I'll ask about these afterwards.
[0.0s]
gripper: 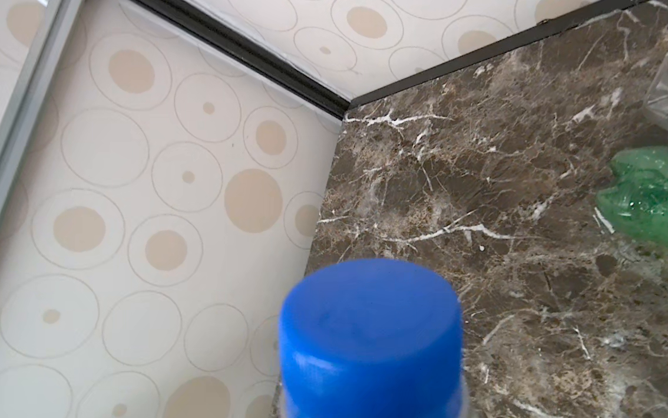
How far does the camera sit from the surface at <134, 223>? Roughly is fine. Close to 24 inches.
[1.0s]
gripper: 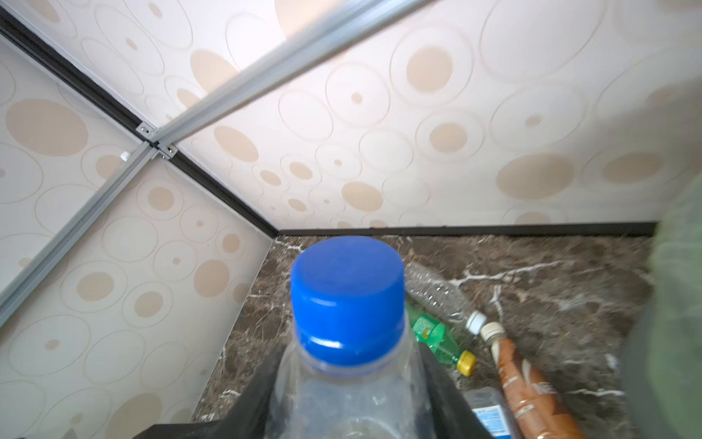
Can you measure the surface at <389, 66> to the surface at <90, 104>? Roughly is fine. About 26 inches apart.
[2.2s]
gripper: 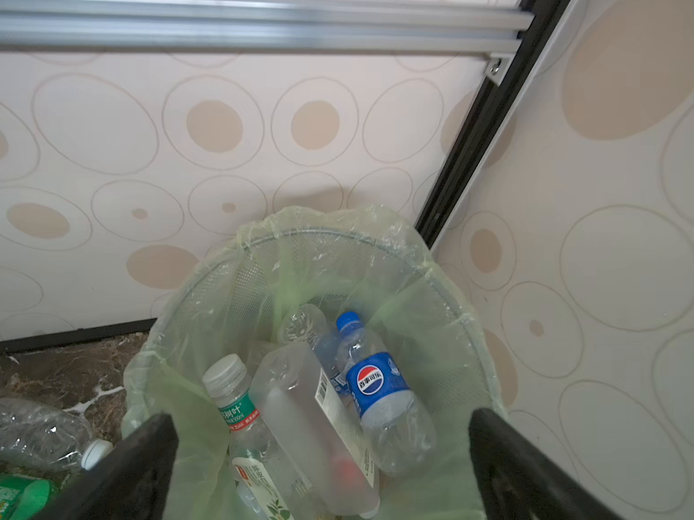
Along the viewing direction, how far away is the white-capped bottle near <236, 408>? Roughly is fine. Its depth is about 11 inches.
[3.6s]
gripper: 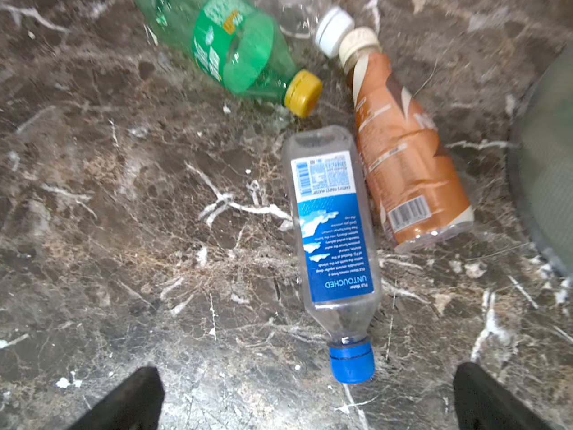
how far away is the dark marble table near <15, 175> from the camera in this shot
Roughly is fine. Its depth is about 11 inches.
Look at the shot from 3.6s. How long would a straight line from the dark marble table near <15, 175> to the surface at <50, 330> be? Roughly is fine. Looks like 5 inches.
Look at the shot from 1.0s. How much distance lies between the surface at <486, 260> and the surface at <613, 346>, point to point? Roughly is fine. I'd say 7 inches.
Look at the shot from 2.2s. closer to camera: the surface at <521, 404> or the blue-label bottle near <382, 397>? The blue-label bottle near <382, 397>, I think.
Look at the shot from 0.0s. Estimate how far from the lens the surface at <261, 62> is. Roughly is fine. Its depth is about 27 inches.
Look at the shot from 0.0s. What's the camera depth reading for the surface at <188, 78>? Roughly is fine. 26 inches or so.
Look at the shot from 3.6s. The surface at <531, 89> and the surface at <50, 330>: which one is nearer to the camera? Closer: the surface at <531, 89>
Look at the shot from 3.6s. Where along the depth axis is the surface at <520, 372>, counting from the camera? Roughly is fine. Roughly 9 inches.
